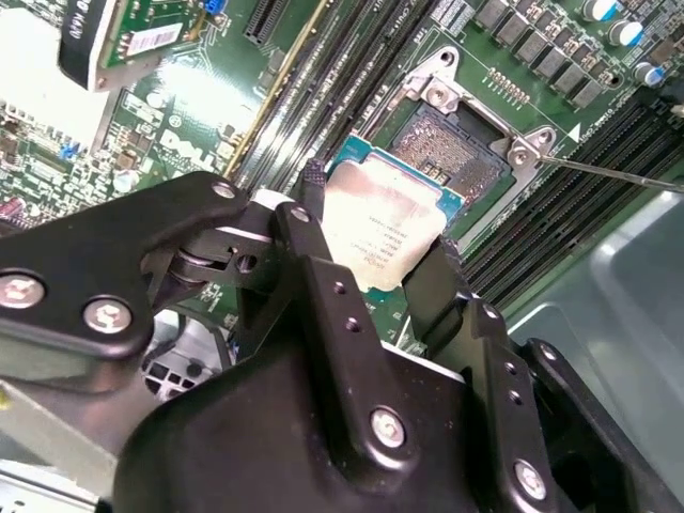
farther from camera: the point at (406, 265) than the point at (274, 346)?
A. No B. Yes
B. Yes

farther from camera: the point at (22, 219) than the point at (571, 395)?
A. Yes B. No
A. Yes

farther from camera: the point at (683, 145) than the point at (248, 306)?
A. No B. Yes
B. Yes

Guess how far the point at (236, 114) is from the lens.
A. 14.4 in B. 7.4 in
B. 7.4 in

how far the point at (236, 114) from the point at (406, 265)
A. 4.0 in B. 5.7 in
A. 4.0 in

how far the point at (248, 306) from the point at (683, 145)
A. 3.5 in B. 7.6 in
B. 7.6 in

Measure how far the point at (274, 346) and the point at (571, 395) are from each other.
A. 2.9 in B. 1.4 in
A. 2.9 in

